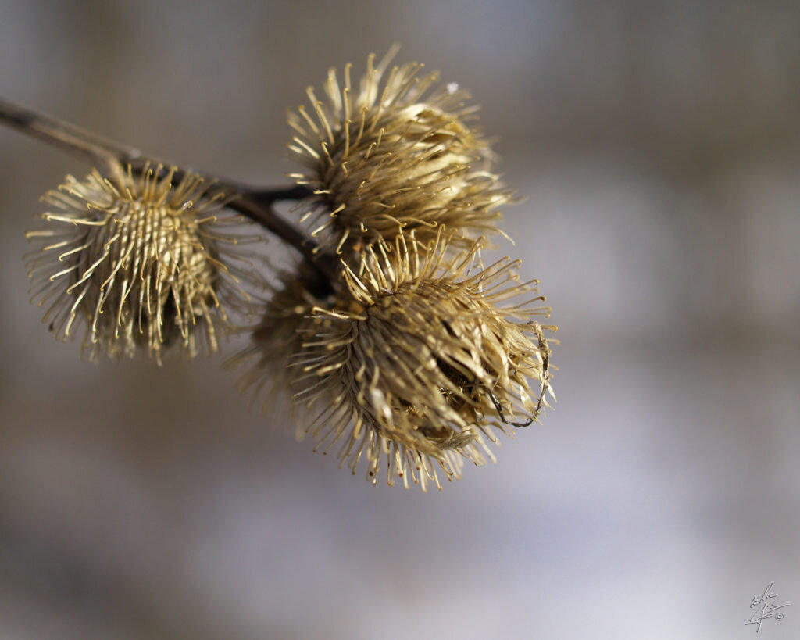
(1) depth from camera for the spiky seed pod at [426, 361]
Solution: 0.063 meters.
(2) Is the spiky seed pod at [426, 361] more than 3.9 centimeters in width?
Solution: No.
